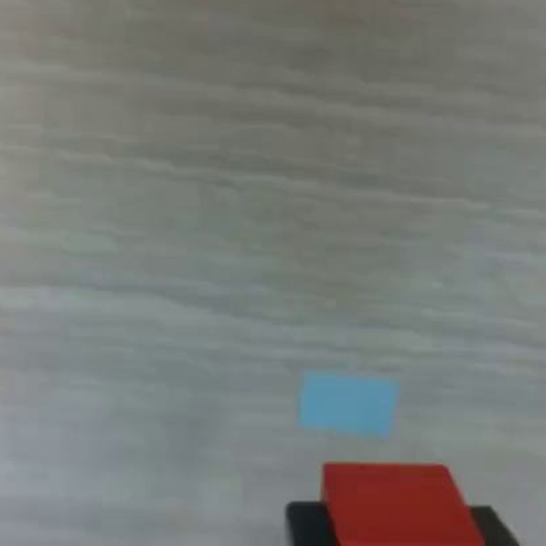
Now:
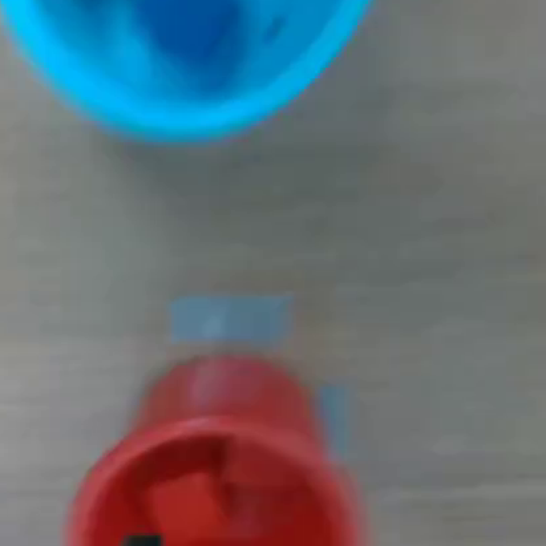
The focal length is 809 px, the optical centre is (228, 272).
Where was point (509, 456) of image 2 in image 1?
[34, 255]
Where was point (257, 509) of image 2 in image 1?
out of view
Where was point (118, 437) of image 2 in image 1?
out of view
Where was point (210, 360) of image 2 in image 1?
out of view
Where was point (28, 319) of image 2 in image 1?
out of view
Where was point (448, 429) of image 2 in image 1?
out of view
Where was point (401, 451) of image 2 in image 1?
out of view
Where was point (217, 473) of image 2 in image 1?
out of view
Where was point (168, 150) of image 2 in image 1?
out of view
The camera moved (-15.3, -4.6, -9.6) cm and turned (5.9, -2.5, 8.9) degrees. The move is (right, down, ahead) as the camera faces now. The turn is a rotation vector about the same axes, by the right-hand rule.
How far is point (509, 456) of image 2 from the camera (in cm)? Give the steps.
Match in image 1: (34, 255)
Lens distortion: small
Corrected for the turn = (34, 255) rotated by (-5.9, 2.5, -8.9) degrees = (76, 365)
Parallax in x = 76 − 509 = -433 px
Pixels from centre = 76 − 228 = -152 px
Depth = (focal length × move right − pixels from centre × move ahead) ÷ parallax = (809 × (-15.3) − (-152) × (-9.6)) ÷ (-433) = (-12377.7 − 1459.2) ÷ (-433) = -13836.9 ÷ (-433) = 32.0 cm
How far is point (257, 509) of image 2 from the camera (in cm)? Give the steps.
Match in image 1: out of view, so can't triangulate
Depth by eye ≈ 32.2 cm
